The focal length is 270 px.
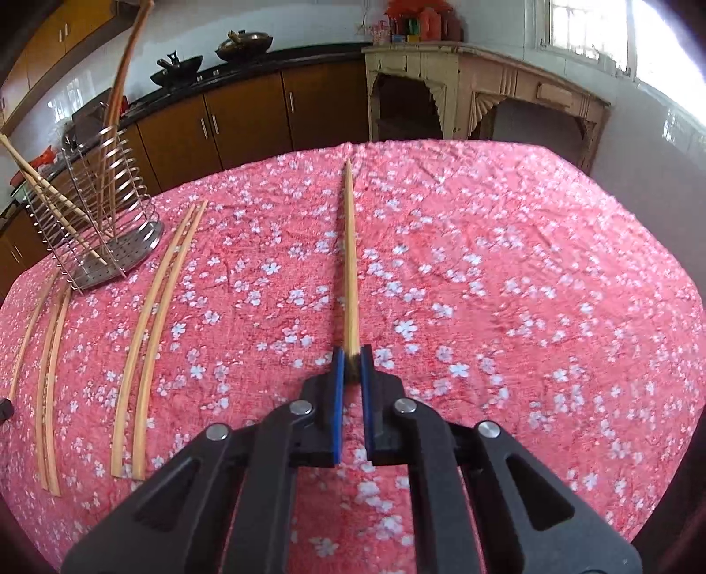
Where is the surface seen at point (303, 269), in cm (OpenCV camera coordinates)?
(-3.2, -1.3, 17.6)

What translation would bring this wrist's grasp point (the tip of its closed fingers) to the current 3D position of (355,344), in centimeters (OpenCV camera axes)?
(0.0, -1.0, 0.0)

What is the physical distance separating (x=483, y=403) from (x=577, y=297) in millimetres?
118

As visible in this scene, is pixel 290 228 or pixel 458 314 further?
pixel 290 228

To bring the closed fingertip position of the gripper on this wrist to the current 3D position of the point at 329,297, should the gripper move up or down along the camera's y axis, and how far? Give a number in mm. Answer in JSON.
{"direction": "up", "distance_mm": 31}

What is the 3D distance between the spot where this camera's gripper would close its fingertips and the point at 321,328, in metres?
0.028

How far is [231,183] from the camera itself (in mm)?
274

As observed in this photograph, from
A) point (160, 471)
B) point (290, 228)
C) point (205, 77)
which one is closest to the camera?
point (160, 471)

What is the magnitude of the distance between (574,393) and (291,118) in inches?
53.48

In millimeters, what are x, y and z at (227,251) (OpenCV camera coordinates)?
(-96, -29, 194)

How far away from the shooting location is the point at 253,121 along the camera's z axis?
102.6 cm

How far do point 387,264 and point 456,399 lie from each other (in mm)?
95

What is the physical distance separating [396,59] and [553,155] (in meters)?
0.633

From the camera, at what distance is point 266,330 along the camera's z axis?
145 mm

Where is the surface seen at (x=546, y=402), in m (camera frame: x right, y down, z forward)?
(0.101, 0.060, 0.105)

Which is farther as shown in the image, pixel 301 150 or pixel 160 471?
pixel 301 150

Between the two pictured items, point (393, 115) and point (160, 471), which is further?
point (393, 115)

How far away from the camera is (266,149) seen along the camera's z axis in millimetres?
1158

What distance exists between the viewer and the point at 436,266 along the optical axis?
0.172 m

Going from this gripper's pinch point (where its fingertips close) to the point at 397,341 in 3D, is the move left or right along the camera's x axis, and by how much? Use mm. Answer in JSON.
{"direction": "right", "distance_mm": 22}

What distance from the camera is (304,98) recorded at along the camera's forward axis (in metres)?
1.016

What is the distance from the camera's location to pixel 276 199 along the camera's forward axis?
24.0 centimetres

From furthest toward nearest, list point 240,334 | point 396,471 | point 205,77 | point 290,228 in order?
1. point 205,77
2. point 290,228
3. point 240,334
4. point 396,471

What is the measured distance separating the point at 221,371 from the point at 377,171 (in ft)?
0.796

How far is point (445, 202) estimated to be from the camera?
22.8cm

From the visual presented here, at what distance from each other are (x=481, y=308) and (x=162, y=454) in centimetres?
19.7

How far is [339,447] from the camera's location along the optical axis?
0.226 ft
